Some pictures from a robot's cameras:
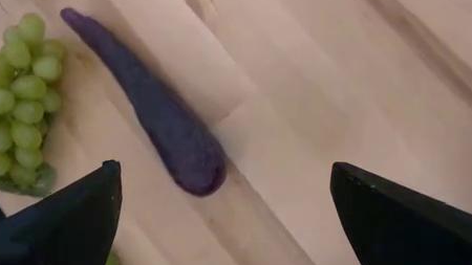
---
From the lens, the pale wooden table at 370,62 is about 21.8 cm away.
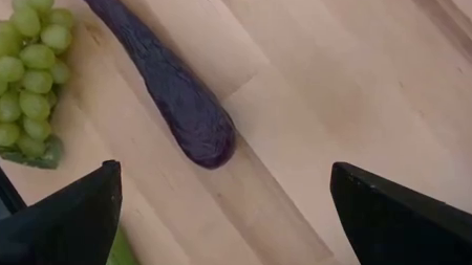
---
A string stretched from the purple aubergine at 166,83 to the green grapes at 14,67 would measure 10.5 cm.
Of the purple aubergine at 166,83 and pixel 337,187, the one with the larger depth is the purple aubergine at 166,83.
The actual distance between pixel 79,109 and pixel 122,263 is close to 12.4 cm.
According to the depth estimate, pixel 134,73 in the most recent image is 24.6 cm from the camera.
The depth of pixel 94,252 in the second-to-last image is 8.2 cm.
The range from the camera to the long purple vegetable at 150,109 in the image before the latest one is 21.4 cm.
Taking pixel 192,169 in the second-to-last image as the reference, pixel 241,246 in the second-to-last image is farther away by 4.4 cm.
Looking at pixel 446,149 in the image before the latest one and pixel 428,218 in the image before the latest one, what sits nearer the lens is pixel 428,218 in the image before the latest one.
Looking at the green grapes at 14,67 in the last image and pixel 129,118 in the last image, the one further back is pixel 129,118 in the last image.
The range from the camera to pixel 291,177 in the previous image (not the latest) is 23.7 cm.
